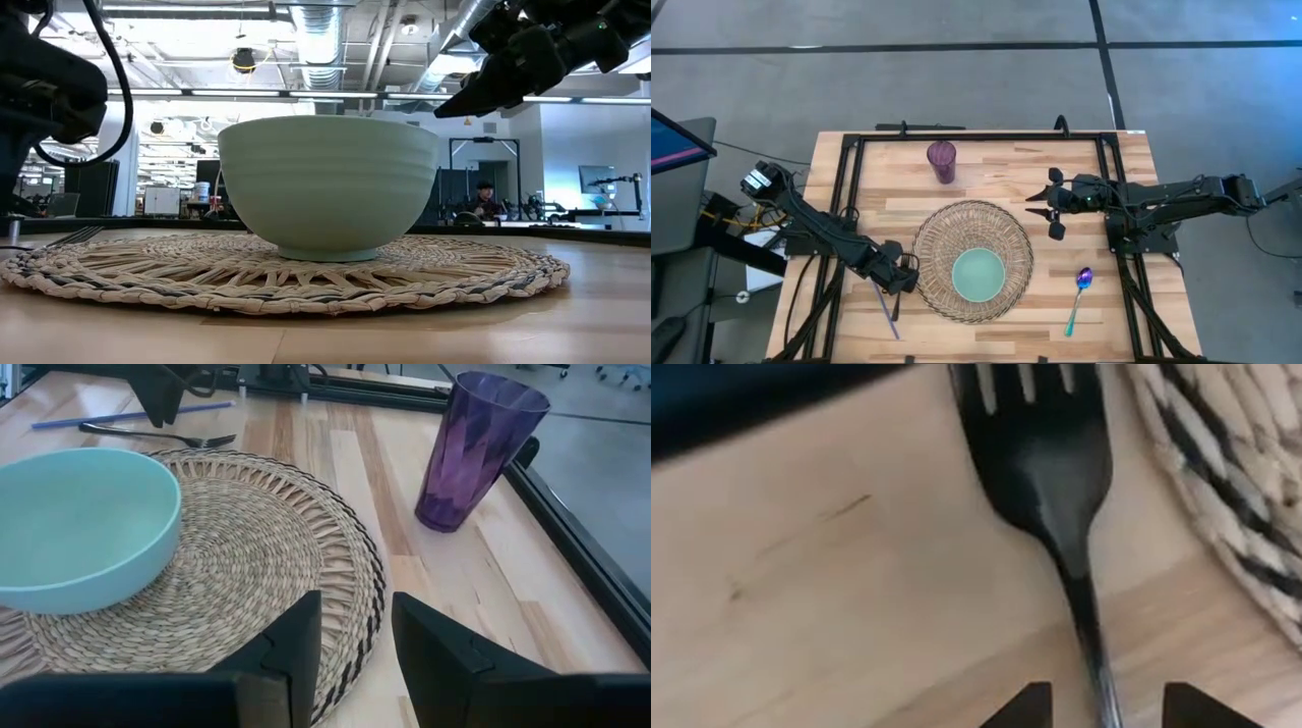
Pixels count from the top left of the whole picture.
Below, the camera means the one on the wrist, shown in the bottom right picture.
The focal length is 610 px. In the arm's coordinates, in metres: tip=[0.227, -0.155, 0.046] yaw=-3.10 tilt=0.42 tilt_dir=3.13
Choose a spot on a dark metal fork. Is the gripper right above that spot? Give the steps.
Dark metal fork: at (1039, 445)
Going straight down, the gripper lands at: (1052, 654)
Offset right in the picture ≈ -0.003 m
Offset up in the picture ≈ 0.045 m
Picture right, in the arm's axes = (cos(yaw), sin(yaw)) = (cos(-3.10), sin(-3.10)) = (-0.999, -0.042)
Picture up, in the arm's axes = (-sin(yaw), cos(yaw)) = (0.042, -0.999)
Move = offset right × picture right + offset up × picture up = -0.003 × (-0.999, -0.042) + 0.045 × (0.042, -0.999) = (0.005, -0.045) m
Target = tip + move = (0.227, -0.155) + (0.005, -0.045) = (0.232, -0.200) m
Distance to move = √(0.005² + (-0.045)²) = 0.045 m
Lined up (within 0.02 m)? 0.045 ≥ 0.02, so no
